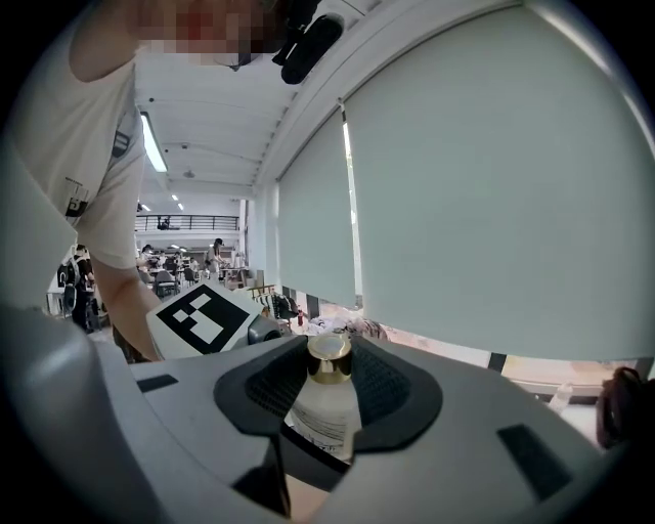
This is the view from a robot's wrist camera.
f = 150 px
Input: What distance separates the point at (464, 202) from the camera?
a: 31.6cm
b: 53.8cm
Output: b
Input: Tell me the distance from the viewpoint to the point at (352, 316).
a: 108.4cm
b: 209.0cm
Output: a
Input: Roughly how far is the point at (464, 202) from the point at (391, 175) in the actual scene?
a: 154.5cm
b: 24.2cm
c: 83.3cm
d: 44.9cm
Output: d
